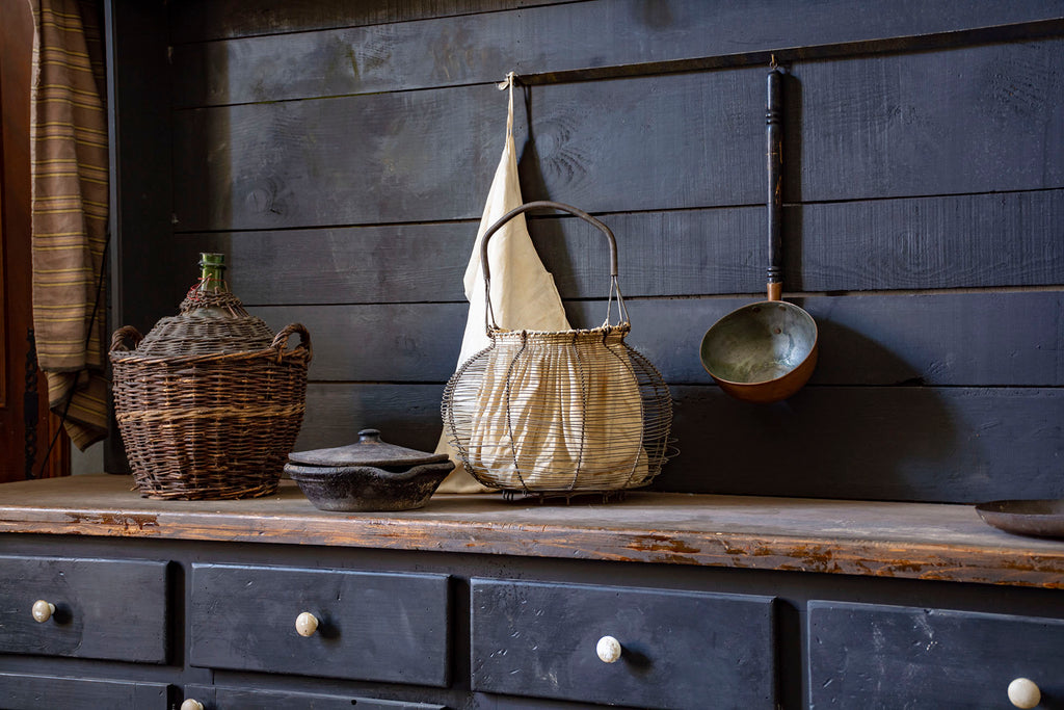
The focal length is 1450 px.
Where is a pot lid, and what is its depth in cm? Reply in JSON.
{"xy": [367, 454], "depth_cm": 221.9}
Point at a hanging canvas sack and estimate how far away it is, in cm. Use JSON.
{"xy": [510, 281], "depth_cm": 251.8}
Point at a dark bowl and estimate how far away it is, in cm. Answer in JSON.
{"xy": [369, 487], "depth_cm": 217.5}
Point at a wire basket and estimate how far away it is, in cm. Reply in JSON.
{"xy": [559, 401], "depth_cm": 226.4}
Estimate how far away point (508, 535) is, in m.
2.06
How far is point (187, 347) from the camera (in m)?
2.34
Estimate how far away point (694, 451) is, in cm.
252.1
